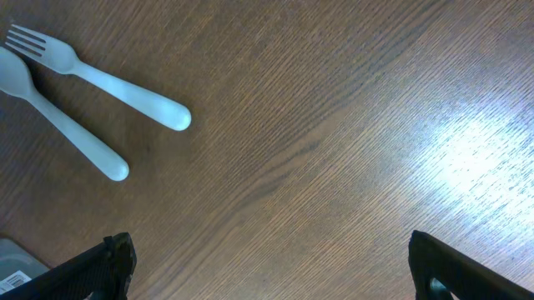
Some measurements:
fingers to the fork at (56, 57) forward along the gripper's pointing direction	16 cm
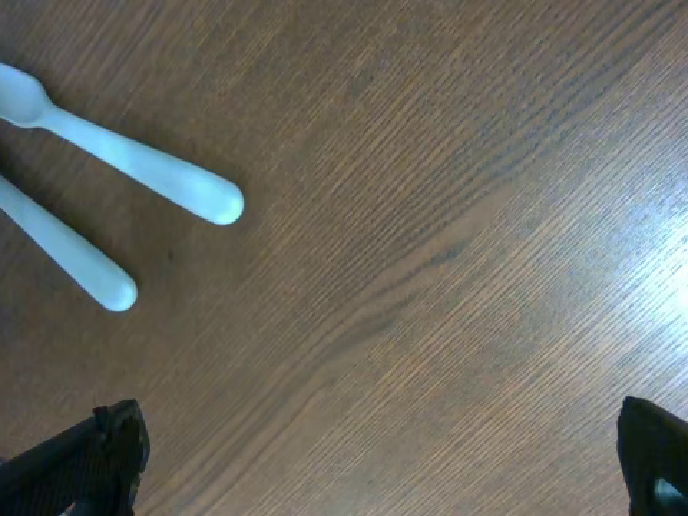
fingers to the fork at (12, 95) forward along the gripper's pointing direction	16 cm
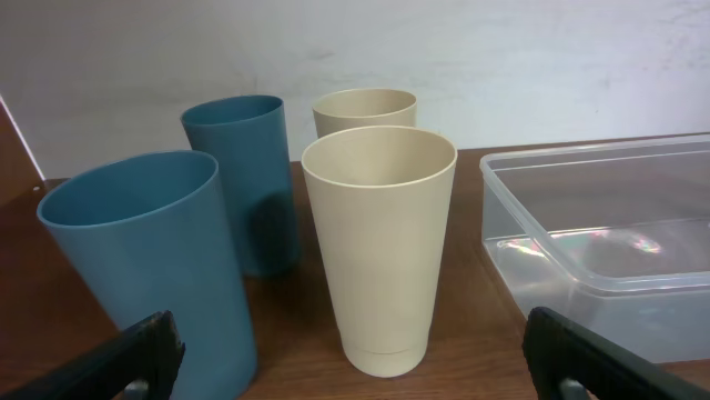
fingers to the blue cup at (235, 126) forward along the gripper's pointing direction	21 cm
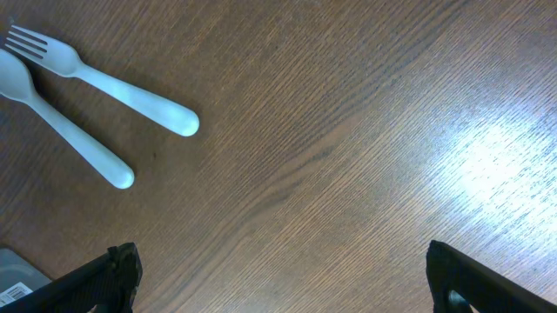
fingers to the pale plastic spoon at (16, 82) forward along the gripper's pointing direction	16 cm
